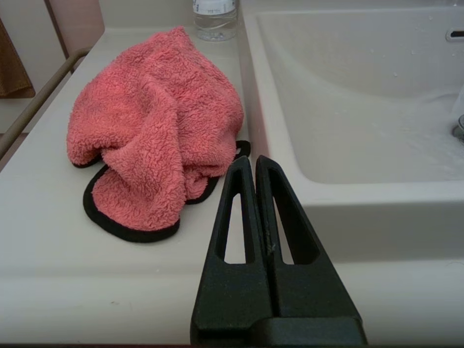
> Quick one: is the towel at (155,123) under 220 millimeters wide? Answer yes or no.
yes
